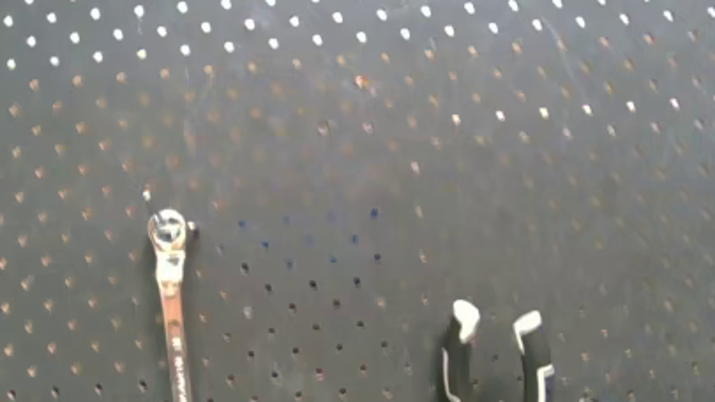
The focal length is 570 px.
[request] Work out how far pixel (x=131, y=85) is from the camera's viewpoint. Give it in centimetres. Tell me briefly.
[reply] The distance from the camera to pixel (x=131, y=85) is 33 centimetres.
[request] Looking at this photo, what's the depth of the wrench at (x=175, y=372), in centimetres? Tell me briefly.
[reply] The range from the camera to the wrench at (x=175, y=372) is 31 centimetres.
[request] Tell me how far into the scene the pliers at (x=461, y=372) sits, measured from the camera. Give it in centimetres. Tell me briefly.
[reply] Seen from the camera, the pliers at (x=461, y=372) lies at a depth of 33 centimetres.
